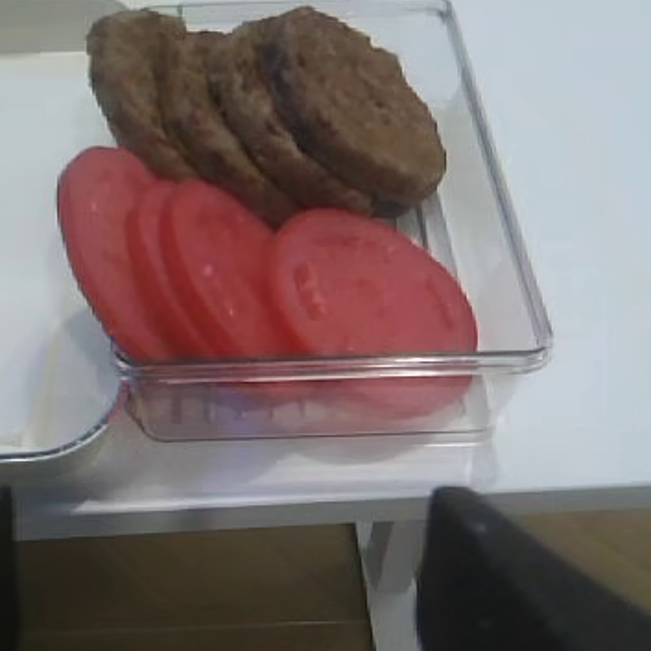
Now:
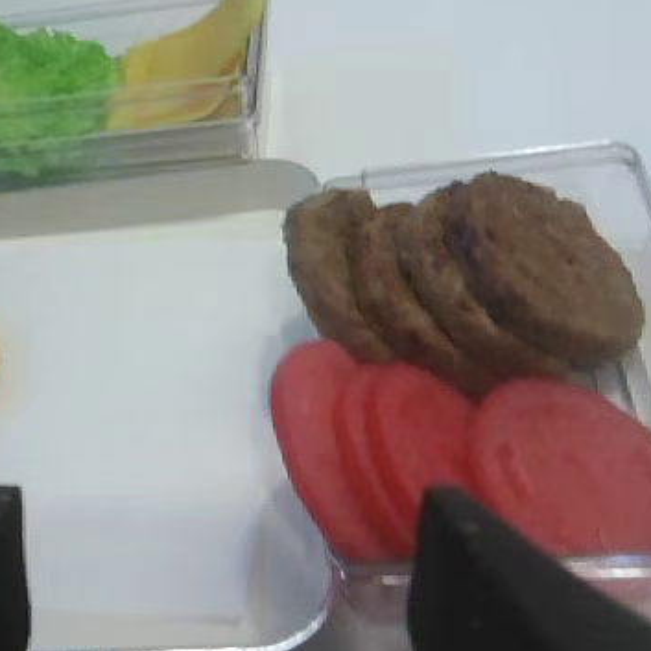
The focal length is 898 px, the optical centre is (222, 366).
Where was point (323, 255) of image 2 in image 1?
[128, 67]
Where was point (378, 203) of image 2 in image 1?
[191, 29]
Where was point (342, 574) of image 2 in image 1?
[126, 377]
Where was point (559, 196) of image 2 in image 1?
[374, 44]
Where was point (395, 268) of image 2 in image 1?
[204, 90]
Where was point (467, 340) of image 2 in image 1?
[271, 164]
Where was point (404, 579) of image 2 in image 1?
[190, 382]
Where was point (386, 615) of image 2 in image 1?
[175, 435]
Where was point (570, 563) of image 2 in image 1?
[355, 363]
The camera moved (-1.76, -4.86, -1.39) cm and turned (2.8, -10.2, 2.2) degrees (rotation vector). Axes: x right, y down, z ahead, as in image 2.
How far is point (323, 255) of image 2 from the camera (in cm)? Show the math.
In image 1: (128, 67)
Lens distortion: small
Without the rotation = (128, 67) rotated by (-2.8, 10.2, -2.2) degrees = (278, 117)
Parallax in y = 117 - 255 = -138 px
Pixels from centre = 117 - 366 = -249 px
Depth = (focal length · move down - pixels from centre · move ahead) / parallax = (898 · (-4.86) - (-249) · (-1.39)) / (-138) = (-4364.28 - 346.11) / (-138) = -4710.39 / (-138) = 34.1 cm
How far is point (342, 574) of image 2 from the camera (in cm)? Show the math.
In image 1: (126, 377)
Lens distortion: small
Without the rotation = (126, 377) rotated by (-2.8, 10.2, -2.2) degrees = (288, 422)
Parallax in y = 422 - 574 = -152 px
Pixels from centre = 422 - 366 = 56 px
Depth = (focal length · move down - pixels from centre · move ahead) / parallax = (898 · (-4.86) - 56 · (-1.39)) / (-152) = (-4364.28 - (-77.84)) / (-152) = -4286.44 / (-152) = 28.2 cm
